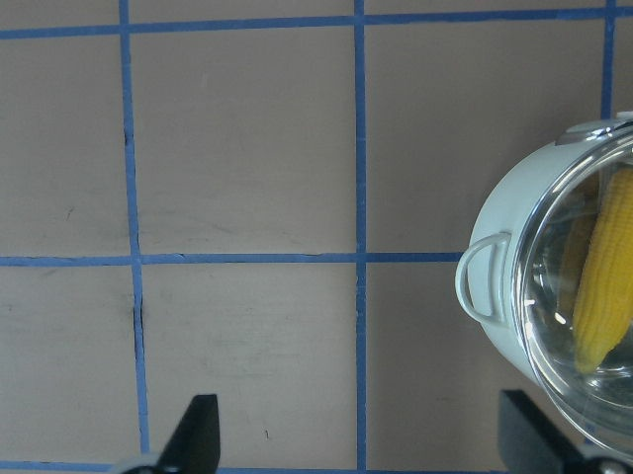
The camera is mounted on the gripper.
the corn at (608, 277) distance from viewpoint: 37.8 cm
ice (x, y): Ice not found
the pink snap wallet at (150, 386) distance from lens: No pink snap wallet in this image
